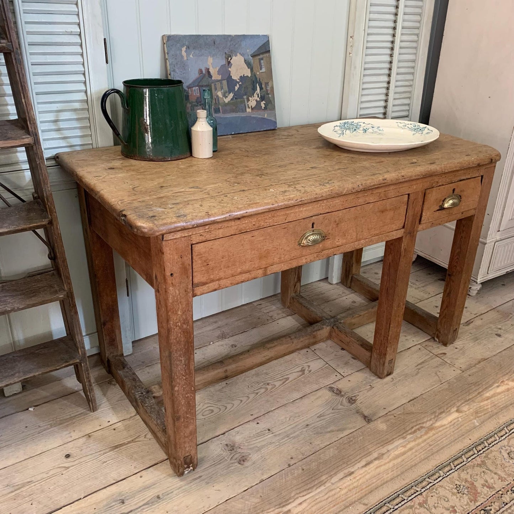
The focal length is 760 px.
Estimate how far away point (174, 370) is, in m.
2.392
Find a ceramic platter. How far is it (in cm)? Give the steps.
Pixel: (377, 134)
Opposite edges: (317, 131), (438, 136)
Apparent span = sqrt((438 - 317)^2 + (136 - 131)^2) = 121 px
Real span: about 47.2 cm
Depth = focal length * real span / apparent span = 760 * 47.2 / 121 = 296.5 cm
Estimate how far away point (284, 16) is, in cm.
304.7
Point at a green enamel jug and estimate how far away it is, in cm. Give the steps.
Pixel: (151, 120)
Opposite edges: (130, 79), (173, 160)
Apparent span = sqrt((173 - 130)^2 + (160 - 79)^2) = 92 px
Real span: about 31.0 cm
Depth = focal length * real span / apparent span = 760 * 31.0 / 92 = 256.1 cm
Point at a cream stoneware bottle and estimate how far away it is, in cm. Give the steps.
Pixel: (201, 136)
Opposite edges: (201, 109), (202, 158)
Apparent span = sqrt((202 - 201)^2 + (158 - 109)^2) = 49 px
Real span: about 17.2 cm
Depth = focal length * real span / apparent span = 760 * 17.2 / 49 = 266.8 cm
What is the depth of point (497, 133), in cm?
335.0
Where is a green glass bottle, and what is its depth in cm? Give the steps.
Pixel: (211, 117)
Opposite edges: (206, 89), (216, 149)
Apparent span = sqrt((216 - 206)^2 + (149 - 89)^2) = 61 px
Real span: about 21.7 cm
Depth = focal length * real span / apparent span = 760 * 21.7 / 61 = 270.4 cm
